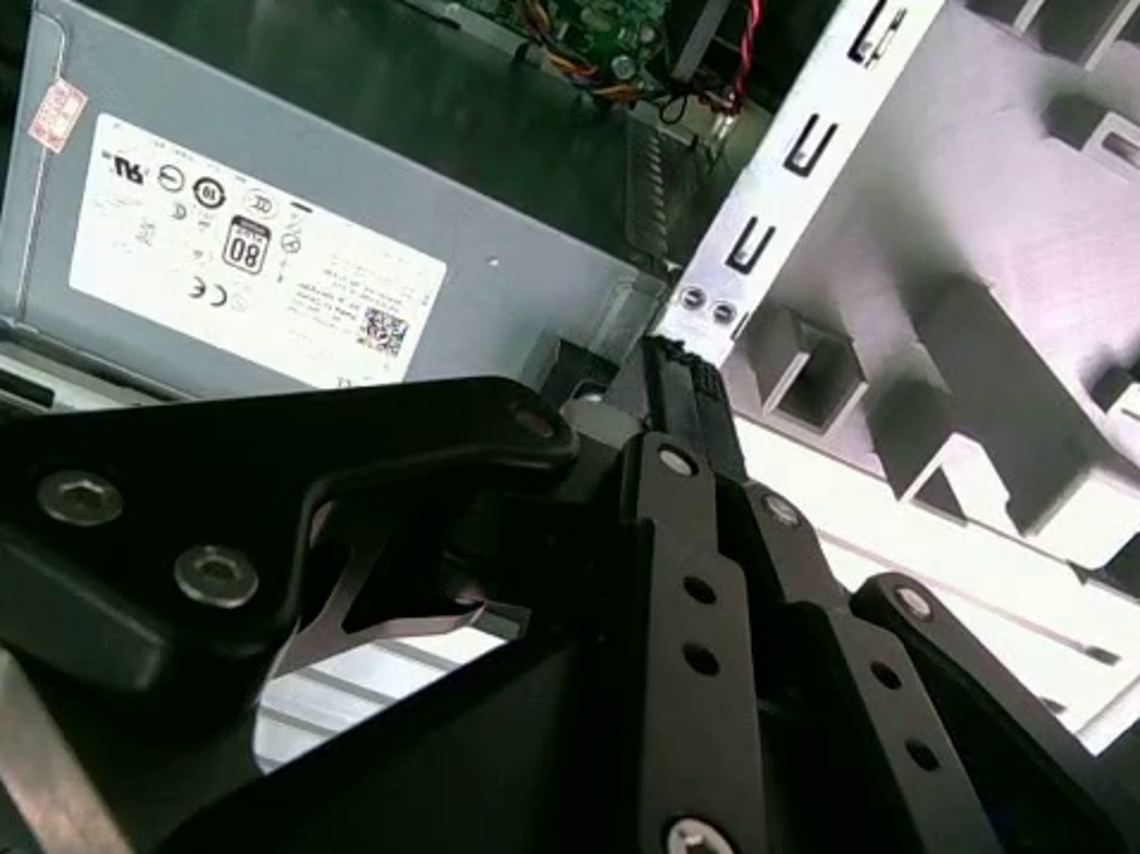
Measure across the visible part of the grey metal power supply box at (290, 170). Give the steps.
Actual size ≈ 16.6 cm
Opposite edges: (7, 186), (634, 151)
Size in the image = √((634 − 7)² + (186 − 151)²) = 628 px
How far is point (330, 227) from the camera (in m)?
0.205
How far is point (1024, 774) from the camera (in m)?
0.098
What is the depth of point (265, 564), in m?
0.078
